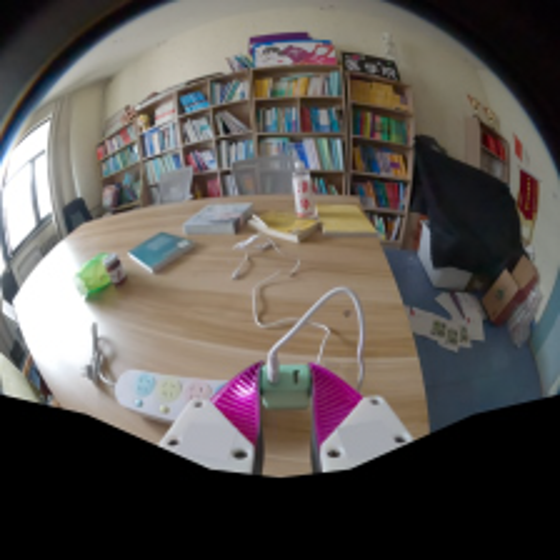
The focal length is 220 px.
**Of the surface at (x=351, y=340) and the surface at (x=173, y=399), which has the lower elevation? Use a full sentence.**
The one that's lower is the surface at (x=351, y=340).

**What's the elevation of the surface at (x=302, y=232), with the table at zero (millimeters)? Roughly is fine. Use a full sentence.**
Measured up from the table, the surface at (x=302, y=232) is at 21 mm.

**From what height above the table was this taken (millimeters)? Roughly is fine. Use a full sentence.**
The lens's height over the table is 311 mm.

